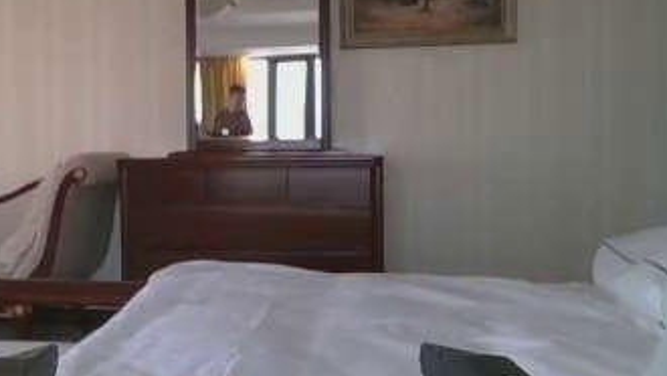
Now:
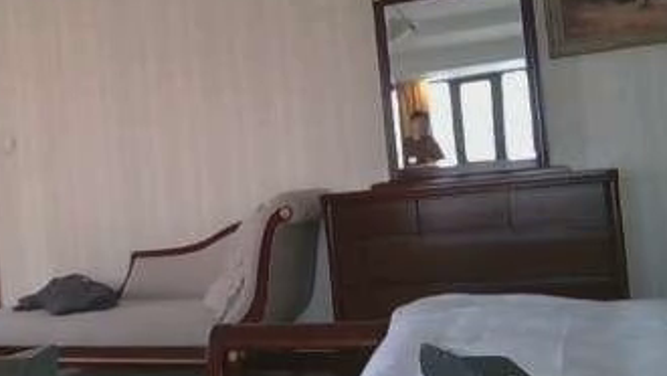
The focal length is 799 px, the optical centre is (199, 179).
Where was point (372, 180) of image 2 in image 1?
[170, 149]
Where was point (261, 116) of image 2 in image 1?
[70, 76]
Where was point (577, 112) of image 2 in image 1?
[358, 100]
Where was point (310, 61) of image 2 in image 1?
[122, 27]
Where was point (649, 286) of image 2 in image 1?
[404, 262]
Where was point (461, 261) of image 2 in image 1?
[242, 231]
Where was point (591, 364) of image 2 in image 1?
[282, 326]
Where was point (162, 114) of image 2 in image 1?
out of view
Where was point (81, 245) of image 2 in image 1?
out of view
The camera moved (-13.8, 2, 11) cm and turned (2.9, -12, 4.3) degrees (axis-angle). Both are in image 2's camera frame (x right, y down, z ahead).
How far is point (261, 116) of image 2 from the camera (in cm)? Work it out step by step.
Same point in image 1: (70, 76)
Lens distortion: small
Without the rotation = (70, 76) rotated by (-2.9, 12, -4.3) degrees = (233, 122)
Disparity in x = 233 - 261 = -28 px
Pixels from centre = 233 - 199 = 34 px
Depth = (focal length * move right - pixels from centre * move ahead) / disparity = (799 * (-13.8) - 34 * 11) / (-28) = (-11026.2 - 374) / (-28) = -11400.2 / (-28) = 407.2 cm
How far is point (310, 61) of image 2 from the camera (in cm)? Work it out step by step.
Same point in image 1: (122, 27)
Lens distortion: small
Without the rotation = (122, 27) rotated by (-2.9, 12, -4.3) degrees = (280, 68)
Disparity in x = 280 - 310 = -30 px
Pixels from centre = 280 - 199 = 81 px
Depth = (focal length * move right - pixels from centre * move ahead) / disparity = (799 * (-13.8) - 81 * 11) / (-30) = (-11026.2 - 891) / (-30) = -11917.2 / (-30) = 397.2 cm
